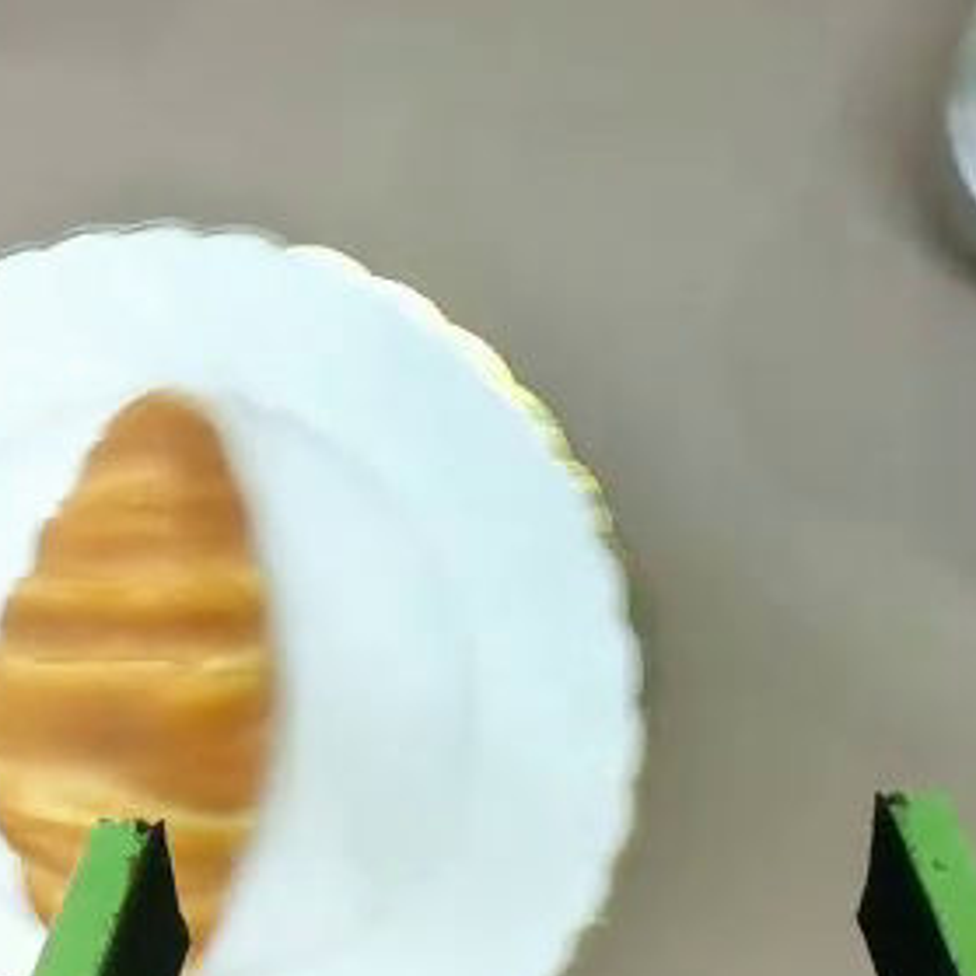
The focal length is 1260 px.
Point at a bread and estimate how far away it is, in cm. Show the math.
Position in the image: (124, 690)
Endpoints: (2, 631), (271, 695)
Size in the image = sqrt((271 - 2)^2 + (695 - 631)^2) = 277 px
Real size: about 6.2 cm
Distance = focal length * real size / size in the image = 1260 * 6.2 / 277 = 28.2 cm
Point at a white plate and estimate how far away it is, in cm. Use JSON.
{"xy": [460, 666], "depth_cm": 28.4}
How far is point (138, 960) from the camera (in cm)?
12.2
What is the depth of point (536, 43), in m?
0.29
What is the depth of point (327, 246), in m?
0.29
